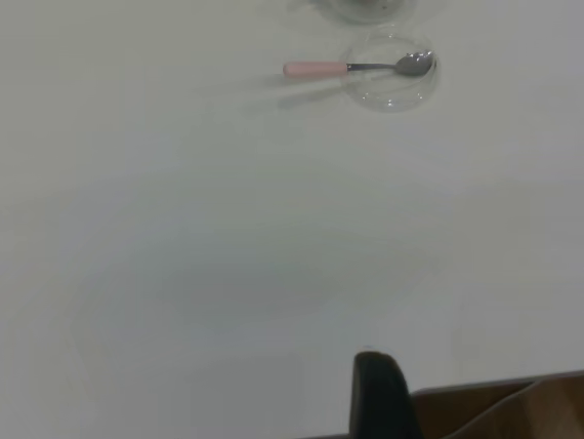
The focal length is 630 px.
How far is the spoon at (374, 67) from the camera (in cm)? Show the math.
Physical size ≈ 13.4 cm
Opposite edges: (285, 75), (432, 62)
Size in pixels = sqrt((432 - 285)^2 + (75 - 62)^2) = 148 px
Depth = focal length * physical size / size in pixels = 630 * 13.4 / 148 = 57.0 cm
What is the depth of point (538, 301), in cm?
48.9
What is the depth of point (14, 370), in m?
0.484
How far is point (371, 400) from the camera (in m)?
0.103
